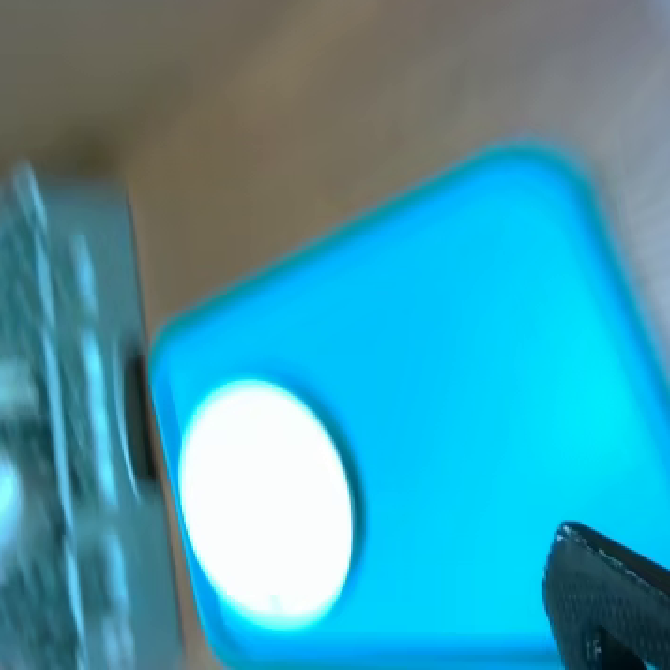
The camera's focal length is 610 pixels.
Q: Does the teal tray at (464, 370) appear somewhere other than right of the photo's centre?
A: no
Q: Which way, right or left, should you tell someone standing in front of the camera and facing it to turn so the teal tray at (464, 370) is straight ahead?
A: left
